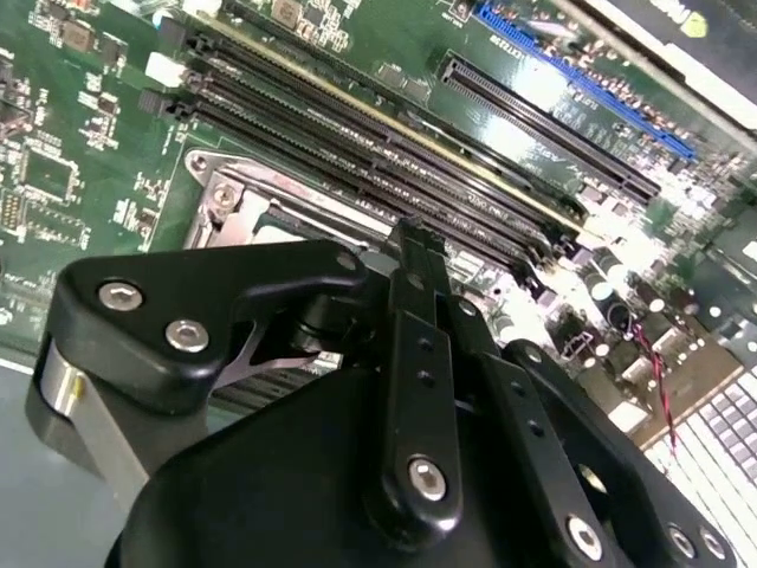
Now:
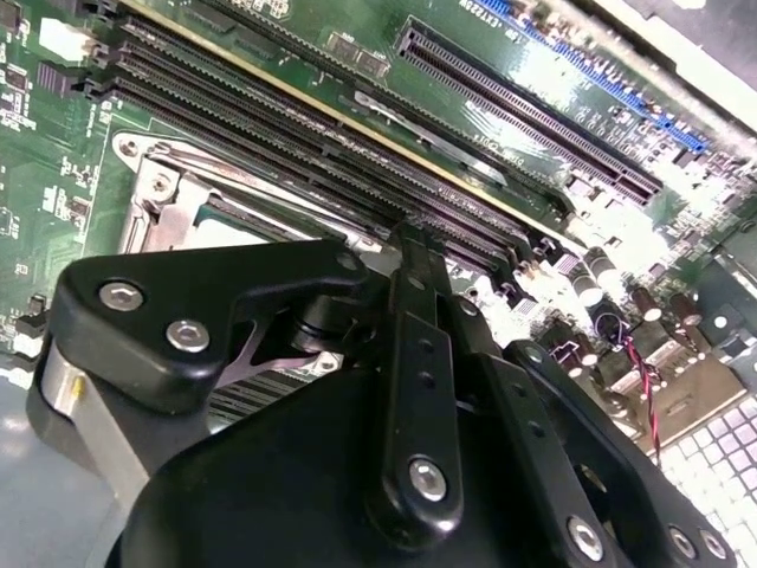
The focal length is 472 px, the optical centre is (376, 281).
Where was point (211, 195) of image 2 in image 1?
[270, 205]
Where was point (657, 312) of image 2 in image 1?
[660, 303]
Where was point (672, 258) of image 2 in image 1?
[670, 255]
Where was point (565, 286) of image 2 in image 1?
[578, 283]
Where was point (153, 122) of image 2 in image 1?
[222, 141]
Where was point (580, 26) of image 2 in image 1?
[615, 50]
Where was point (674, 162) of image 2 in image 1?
[668, 170]
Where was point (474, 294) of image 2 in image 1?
[498, 291]
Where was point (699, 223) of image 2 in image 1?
[691, 222]
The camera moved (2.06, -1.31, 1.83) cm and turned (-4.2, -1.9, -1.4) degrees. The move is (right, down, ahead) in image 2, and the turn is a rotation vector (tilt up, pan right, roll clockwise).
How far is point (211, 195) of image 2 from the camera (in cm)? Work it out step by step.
In image 1: (270, 205)
Lens distortion: small
With the camera's turn undone = (270, 205) rotated by (4.2, 1.9, 1.4) degrees = (287, 167)
Disparity in x = 287 - 211 = 76 px
Pixels from centre = 287 - 376 = -89 px
Depth = (focal length · move right - pixels from centre · move ahead) / disparity = (472 · 2.06 - (-89) · 1.83) / 76 = (972.32 - (-162.87)) / 76 = 1135.19 / 76 = 14.9 cm
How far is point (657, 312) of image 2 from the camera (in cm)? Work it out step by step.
In image 1: (660, 303)
Lens distortion: small
With the camera's turn undone = (660, 303) rotated by (4.2, 1.9, 1.4) degrees = (681, 276)
Disparity in y = 276 - 312 = -36 px
Pixels from centre = 276 - 281 = -5 px
Depth = (focal length · move down - pixels from centre · move ahead) / disparity = (472 · (-1.31) - (-5) · 1.83) / (-36) = (-618.32 - (-9.15)) / (-36) = -609.17 / (-36) = 16.9 cm
